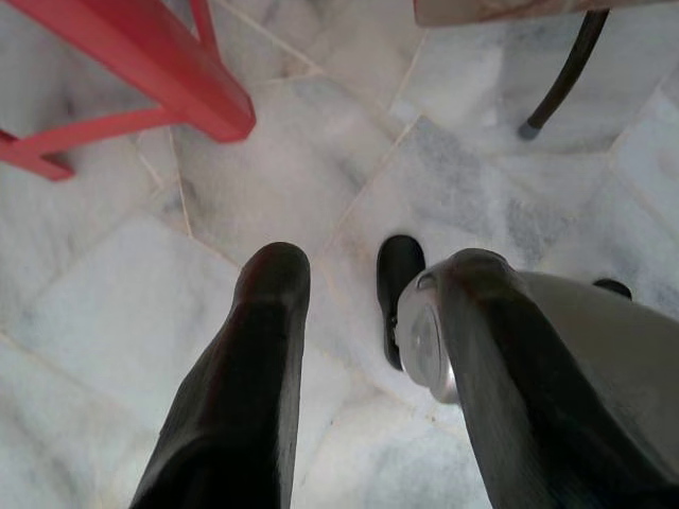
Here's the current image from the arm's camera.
What distance separates the point at 94,223 from the camera? A rough figure will do. Tell me briefly.

Roughly 656mm from the viewpoint.

Can you tell how far the point at 395,230 is from the camera? A rough figure will do. Answer in a sentence.

The camera is 638mm from the point at 395,230.

Checking: how far is the point at 86,265 from my camera right now? A rough figure will do. Tell me briefly.

Looks like 661mm.

Not the pixel distance, the real one: how far is the point at 137,55 from the point at 385,256? A rough figure will do. Tell me briefly.

approx 392mm

